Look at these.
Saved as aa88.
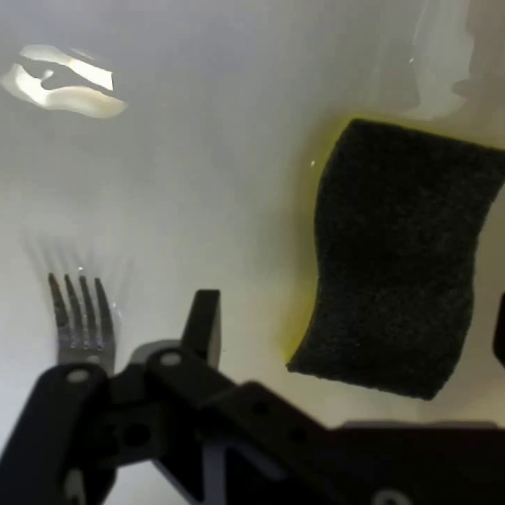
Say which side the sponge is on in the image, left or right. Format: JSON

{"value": "right"}

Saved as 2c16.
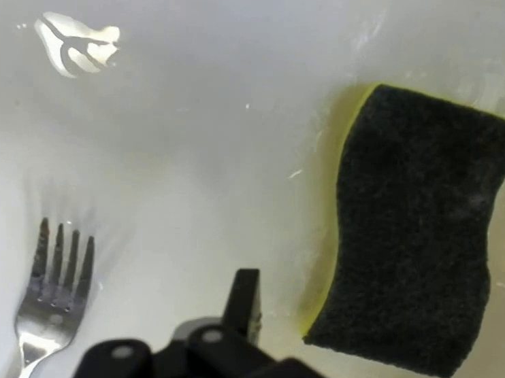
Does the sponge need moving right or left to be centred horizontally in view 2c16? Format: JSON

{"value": "left"}

